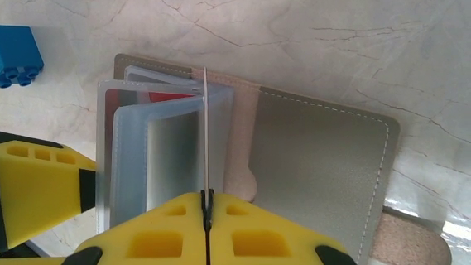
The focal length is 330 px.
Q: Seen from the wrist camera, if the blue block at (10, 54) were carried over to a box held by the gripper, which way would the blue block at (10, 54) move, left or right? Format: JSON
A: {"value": "right"}
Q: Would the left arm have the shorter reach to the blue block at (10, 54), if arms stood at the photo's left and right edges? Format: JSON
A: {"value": "yes"}
